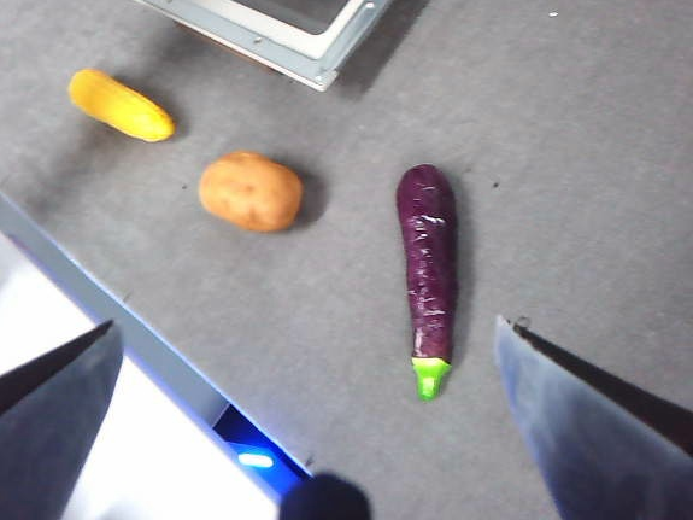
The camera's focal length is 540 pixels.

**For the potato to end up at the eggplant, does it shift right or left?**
Right

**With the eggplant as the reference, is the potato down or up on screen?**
Up

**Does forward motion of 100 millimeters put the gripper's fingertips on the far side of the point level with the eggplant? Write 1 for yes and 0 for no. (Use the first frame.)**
0

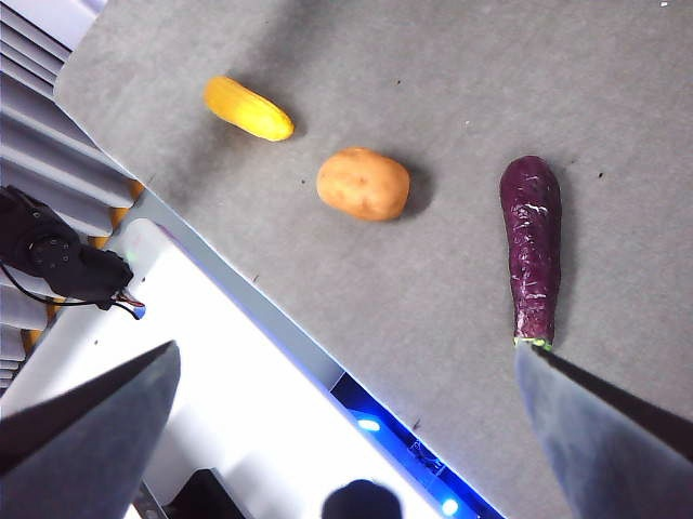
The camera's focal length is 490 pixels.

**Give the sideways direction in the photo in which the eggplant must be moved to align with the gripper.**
Left

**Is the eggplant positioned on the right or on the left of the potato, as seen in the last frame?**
Right

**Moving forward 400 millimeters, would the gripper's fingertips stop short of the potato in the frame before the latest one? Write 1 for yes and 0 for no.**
0

